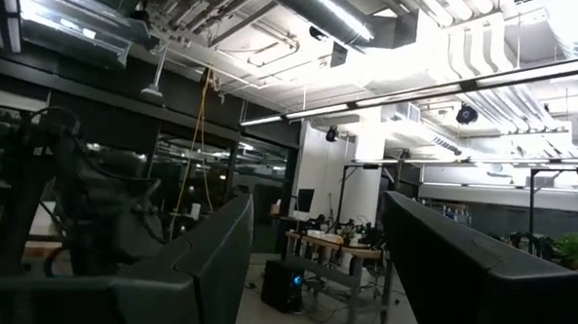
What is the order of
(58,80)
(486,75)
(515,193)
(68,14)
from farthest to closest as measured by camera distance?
(515,193) → (58,80) → (68,14) → (486,75)

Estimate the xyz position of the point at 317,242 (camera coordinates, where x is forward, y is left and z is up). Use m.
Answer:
(2.823, -0.252, -0.717)

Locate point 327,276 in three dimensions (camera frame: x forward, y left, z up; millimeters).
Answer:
(2726, -335, -985)

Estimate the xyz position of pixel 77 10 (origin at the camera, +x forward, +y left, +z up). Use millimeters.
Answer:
(2729, 1838, 1321)

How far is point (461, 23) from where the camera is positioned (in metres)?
2.246

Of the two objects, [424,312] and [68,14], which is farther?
[68,14]

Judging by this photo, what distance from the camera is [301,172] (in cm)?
463.1

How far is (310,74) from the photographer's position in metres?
3.740

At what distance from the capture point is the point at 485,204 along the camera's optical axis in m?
4.361

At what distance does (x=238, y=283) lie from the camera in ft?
0.283

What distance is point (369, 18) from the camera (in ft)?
7.673

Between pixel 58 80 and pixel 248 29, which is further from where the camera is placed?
pixel 58 80

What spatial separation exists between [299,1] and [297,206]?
7.370ft

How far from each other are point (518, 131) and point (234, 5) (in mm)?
3556

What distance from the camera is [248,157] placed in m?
4.643

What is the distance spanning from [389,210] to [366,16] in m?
2.511

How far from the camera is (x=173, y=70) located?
4182 millimetres

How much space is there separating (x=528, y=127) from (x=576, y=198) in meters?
1.265

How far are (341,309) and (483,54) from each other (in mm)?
2532

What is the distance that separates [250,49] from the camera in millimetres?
3447

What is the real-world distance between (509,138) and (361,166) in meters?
2.041

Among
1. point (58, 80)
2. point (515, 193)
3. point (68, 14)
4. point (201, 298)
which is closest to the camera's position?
point (201, 298)

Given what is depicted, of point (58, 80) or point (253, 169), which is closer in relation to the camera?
point (58, 80)
